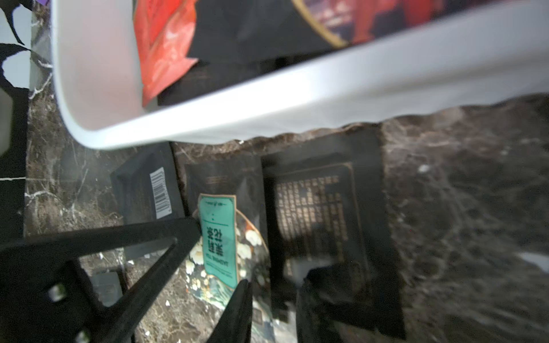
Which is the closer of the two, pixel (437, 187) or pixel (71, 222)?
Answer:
Pixel (437, 187) is closer to the camera.
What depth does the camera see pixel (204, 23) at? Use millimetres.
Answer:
Estimated at 62 millimetres.
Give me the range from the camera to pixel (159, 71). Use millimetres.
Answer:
Its depth is about 88 millimetres.
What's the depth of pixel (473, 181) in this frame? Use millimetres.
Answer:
Its depth is about 70 millimetres.
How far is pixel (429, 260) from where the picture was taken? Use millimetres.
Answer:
About 76 millimetres.
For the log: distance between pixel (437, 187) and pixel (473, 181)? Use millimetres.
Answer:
roughly 11 millimetres
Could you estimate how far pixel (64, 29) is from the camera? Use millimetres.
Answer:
Maybe 86 millimetres.
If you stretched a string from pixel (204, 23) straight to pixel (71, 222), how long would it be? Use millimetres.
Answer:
~313 millimetres
